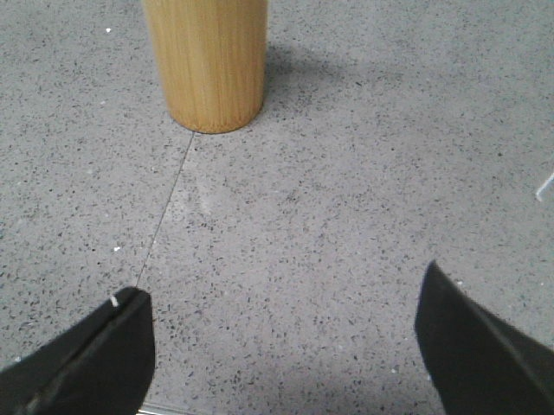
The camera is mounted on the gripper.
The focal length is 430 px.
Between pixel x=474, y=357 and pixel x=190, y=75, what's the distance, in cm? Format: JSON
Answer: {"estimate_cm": 25.0}
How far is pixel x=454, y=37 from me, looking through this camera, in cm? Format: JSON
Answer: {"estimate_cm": 41.3}
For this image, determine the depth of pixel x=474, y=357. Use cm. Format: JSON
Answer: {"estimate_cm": 8.5}
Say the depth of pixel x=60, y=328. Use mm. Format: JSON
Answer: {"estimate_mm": 249}
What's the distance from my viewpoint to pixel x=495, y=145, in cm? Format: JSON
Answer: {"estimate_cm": 33.9}
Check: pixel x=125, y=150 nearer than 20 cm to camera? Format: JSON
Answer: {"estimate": false}
